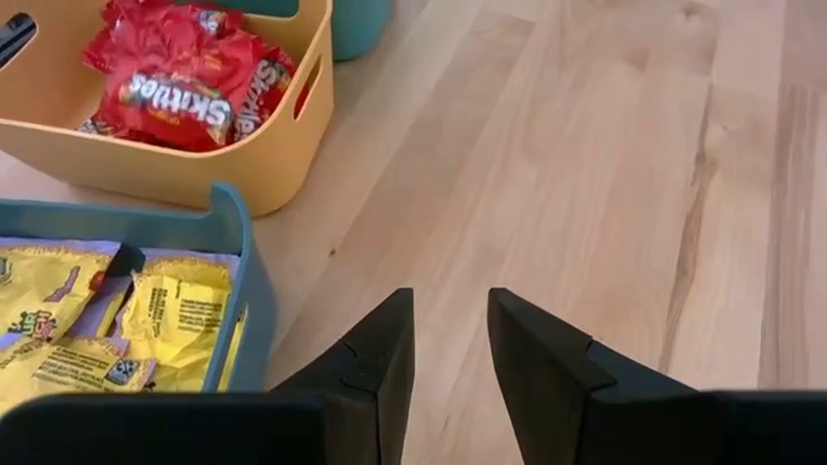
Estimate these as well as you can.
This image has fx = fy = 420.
EE vertical move in image to aim at the teal bin seen at (363, 31): up
forward distance from the gripper tips along the gripper's pointing direction to the teal bin seen at (363, 31): 23 cm
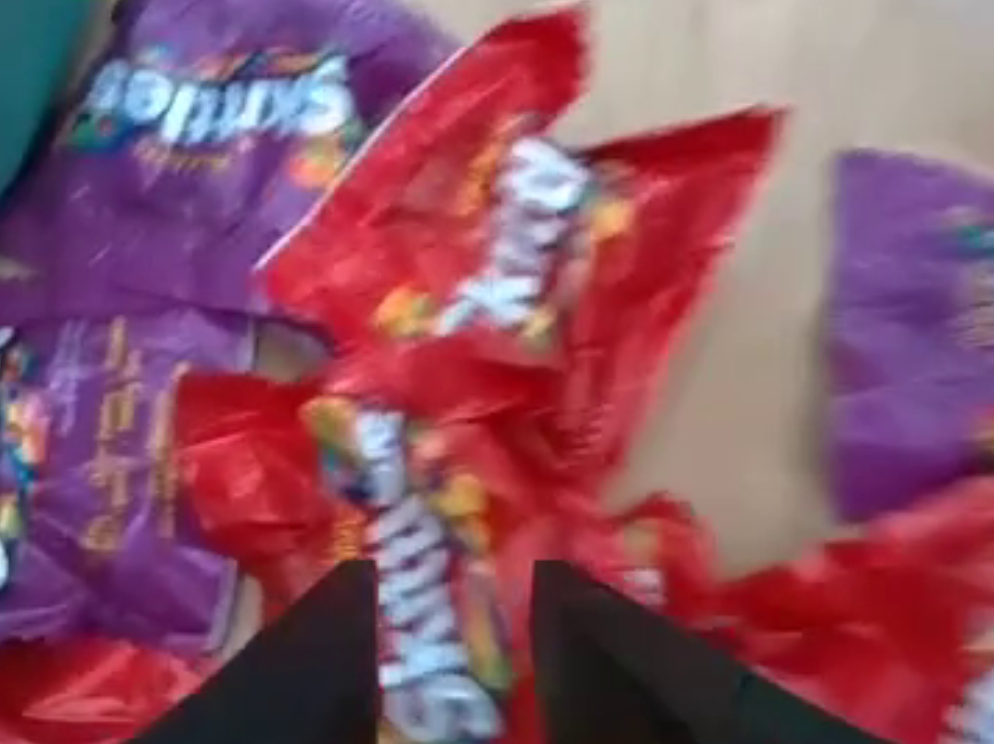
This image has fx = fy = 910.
EE vertical move in image to aim at the red candy packet seen at (505, 238): up
forward distance from the gripper tips along the gripper's pointing direction to the red candy packet seen at (505, 238): 6 cm
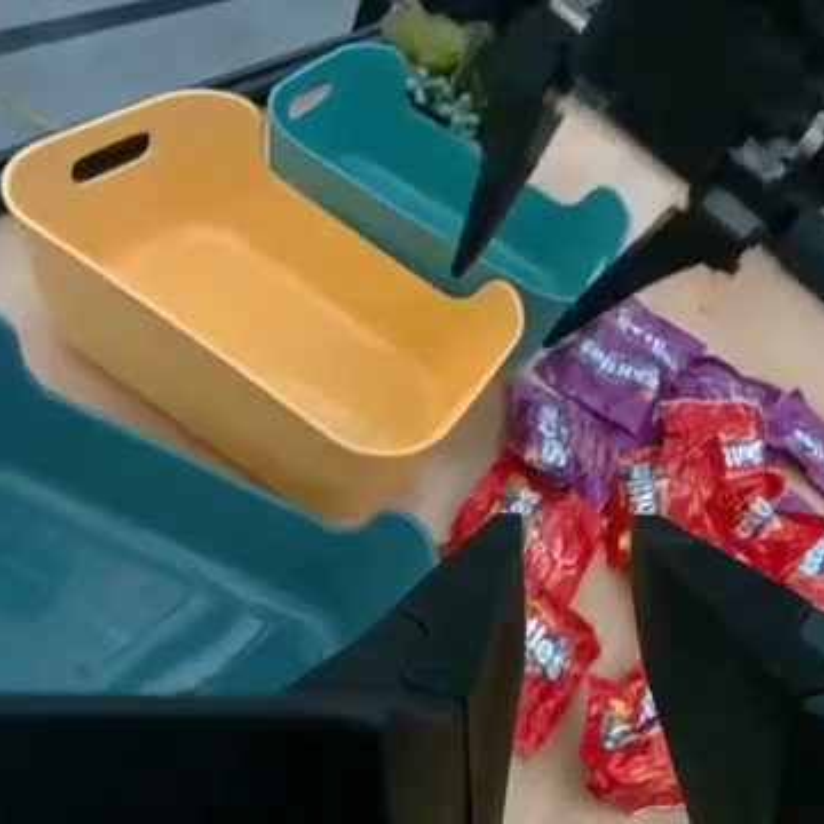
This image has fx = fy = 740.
EE vertical move in image to aim at the dark teal plastic bin seen at (19, 557): down
forward distance from the gripper tips along the gripper's pointing direction to the dark teal plastic bin seen at (19, 557): 14 cm
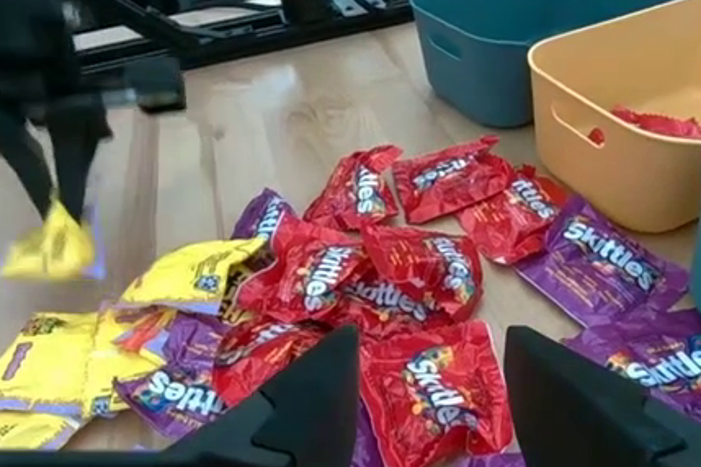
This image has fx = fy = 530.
EE vertical move in image to aim at the red candy packet seen at (432, 376): down
forward distance from the gripper tips along the gripper's pointing direction to the orange bin seen at (685, 59): 34 cm
